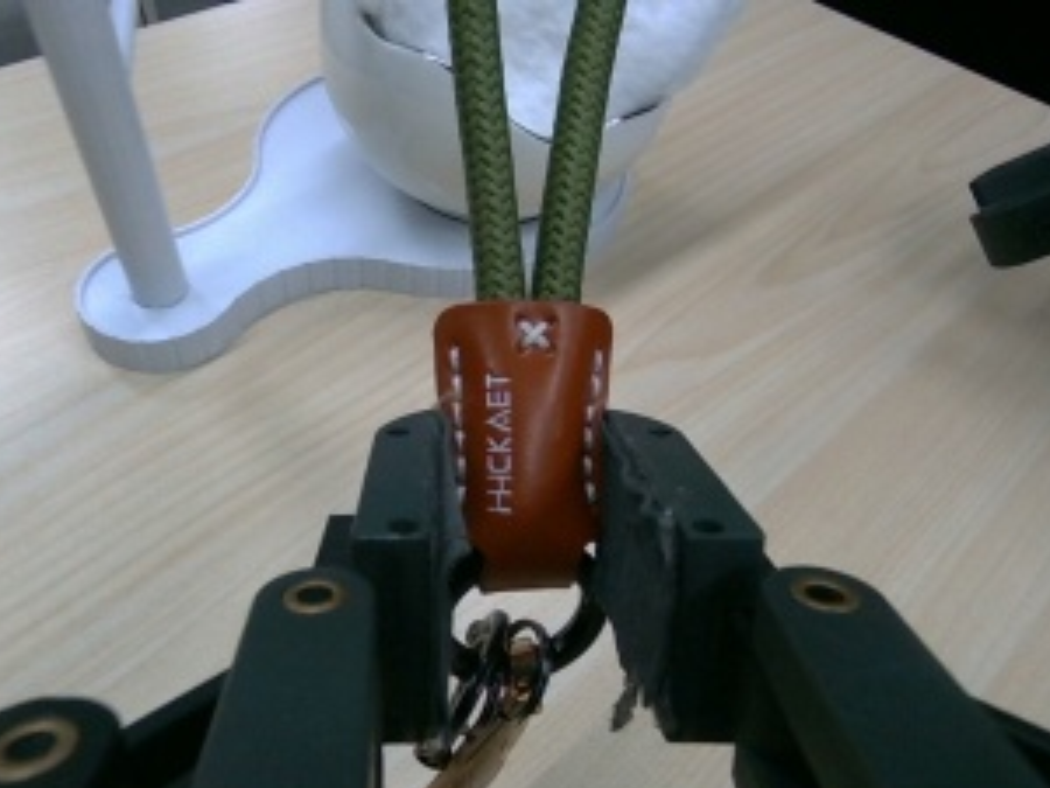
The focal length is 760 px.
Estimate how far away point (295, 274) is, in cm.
28.9
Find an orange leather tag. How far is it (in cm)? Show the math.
Position in the image: (519, 348)
Opposite edges: (523, 302), (523, 586)
Span in pixels = 586 - 302 = 284 px
Real span: about 3.4 cm
Depth = focal length * real span / span in pixels = 760 * 3.4 / 284 = 9.1 cm
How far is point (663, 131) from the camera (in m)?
0.39
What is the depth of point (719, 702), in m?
0.08
